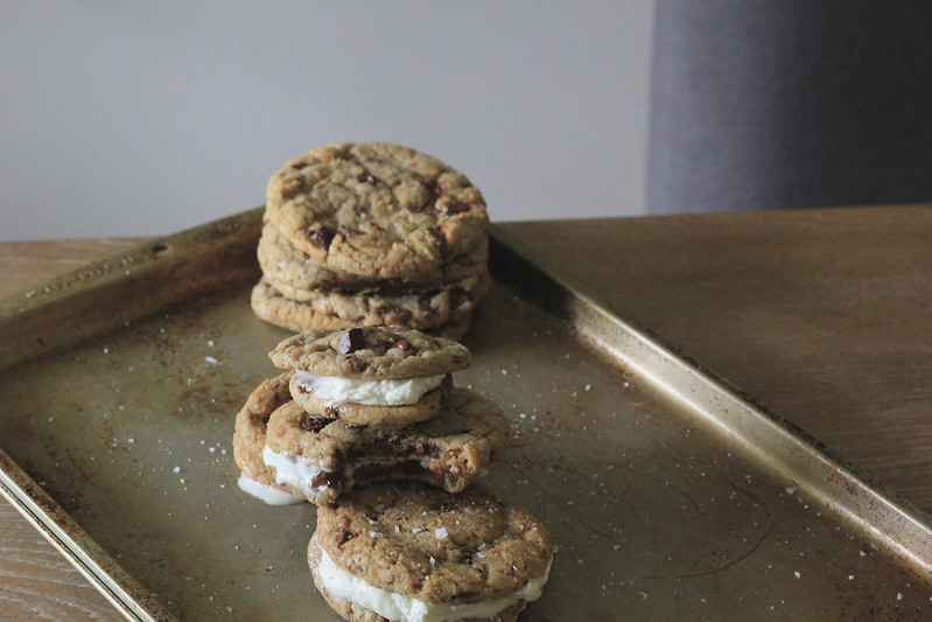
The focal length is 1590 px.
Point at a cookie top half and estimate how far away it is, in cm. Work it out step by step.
Pixel: (434, 540)
Edges: (317, 526), (551, 554)
Span in pixels = sqrt((551 - 317)^2 + (554 - 526)^2) = 236 px
Physical span ≈ 7.7 cm
Distance from the camera = focal length * physical span / span in pixels = 1590 * 7.7 / 236 = 51.9 cm
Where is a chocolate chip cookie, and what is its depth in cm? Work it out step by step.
Pixel: (384, 451)
Edges: (265, 458), (507, 437)
Span in pixels = sqrt((507 - 265)^2 + (458 - 437)^2) = 243 px
Physical span ≈ 8.3 cm
Distance from the camera = focal length * physical span / span in pixels = 1590 * 8.3 / 243 = 54.3 cm
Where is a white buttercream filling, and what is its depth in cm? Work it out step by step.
Pixel: (411, 603)
Edges: (322, 582), (537, 599)
Span in pixels = sqrt((537 - 322)^2 + (599 - 582)^2) = 216 px
Physical span ≈ 6.9 cm
Distance from the camera = focal length * physical span / span in pixels = 1590 * 6.9 / 216 = 50.8 cm
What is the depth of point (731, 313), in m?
0.731
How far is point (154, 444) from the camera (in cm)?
60.3
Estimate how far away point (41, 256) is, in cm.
76.2
